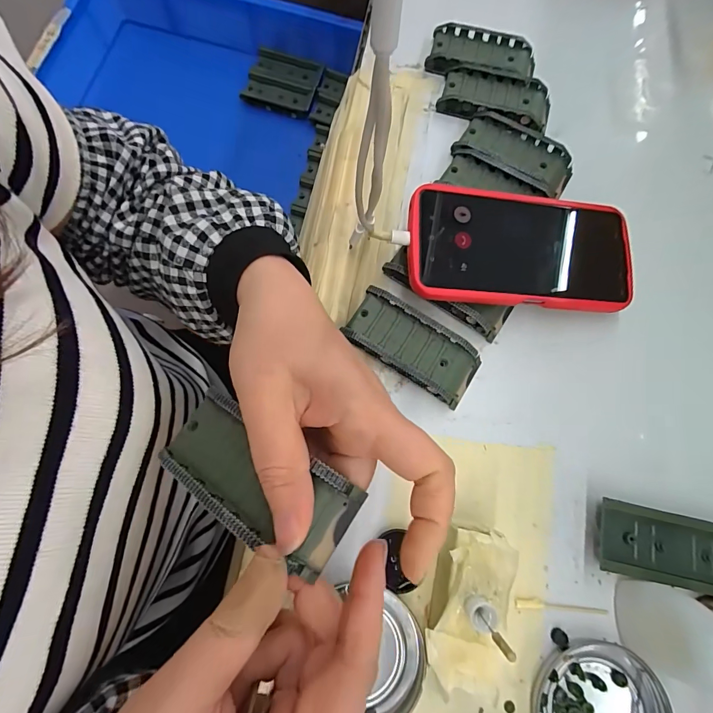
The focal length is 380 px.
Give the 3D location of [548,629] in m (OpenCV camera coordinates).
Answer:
(0.120, 0.170, 0.238)

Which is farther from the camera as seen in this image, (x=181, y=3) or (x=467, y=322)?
(x=181, y=3)

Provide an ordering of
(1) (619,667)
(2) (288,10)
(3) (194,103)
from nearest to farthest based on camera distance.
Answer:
1. (1) (619,667)
2. (2) (288,10)
3. (3) (194,103)

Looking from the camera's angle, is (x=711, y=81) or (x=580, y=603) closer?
(x=580, y=603)

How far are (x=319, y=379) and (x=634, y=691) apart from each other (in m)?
0.280

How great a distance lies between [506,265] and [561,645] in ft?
0.796

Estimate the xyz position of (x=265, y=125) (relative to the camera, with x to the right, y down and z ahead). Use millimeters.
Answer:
(-152, -386, 640)

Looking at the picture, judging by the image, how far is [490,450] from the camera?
0.875 feet

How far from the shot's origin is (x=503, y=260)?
0.268 m

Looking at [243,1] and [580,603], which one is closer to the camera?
[580,603]

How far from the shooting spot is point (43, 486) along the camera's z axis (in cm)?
15.6

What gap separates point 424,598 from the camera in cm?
24.1

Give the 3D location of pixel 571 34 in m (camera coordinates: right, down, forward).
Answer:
(0.267, -0.399, 0.477)

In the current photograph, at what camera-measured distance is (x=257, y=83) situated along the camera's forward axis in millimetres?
544

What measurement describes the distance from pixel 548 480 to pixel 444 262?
16.6 cm

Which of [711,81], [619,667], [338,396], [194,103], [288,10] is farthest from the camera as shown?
[194,103]

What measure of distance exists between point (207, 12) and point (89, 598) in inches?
27.17

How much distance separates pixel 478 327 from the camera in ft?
0.912

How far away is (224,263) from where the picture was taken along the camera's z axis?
0.205m

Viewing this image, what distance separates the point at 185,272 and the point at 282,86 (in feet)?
1.584

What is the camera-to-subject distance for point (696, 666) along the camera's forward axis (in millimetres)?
191

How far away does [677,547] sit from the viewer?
24.8cm
